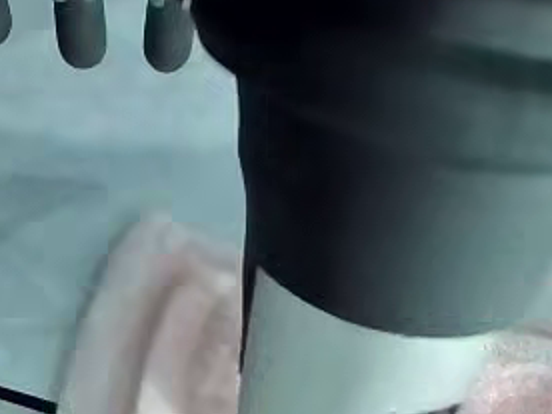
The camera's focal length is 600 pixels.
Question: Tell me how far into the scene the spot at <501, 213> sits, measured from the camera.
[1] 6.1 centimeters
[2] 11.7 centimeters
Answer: 1

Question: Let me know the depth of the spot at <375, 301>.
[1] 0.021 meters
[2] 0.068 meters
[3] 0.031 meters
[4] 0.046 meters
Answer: 2

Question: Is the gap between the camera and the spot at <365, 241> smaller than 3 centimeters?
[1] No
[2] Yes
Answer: 1

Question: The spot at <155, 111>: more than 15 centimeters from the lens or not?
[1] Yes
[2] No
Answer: 1

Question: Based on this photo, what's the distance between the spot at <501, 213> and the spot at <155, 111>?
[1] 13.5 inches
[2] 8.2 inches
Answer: 2

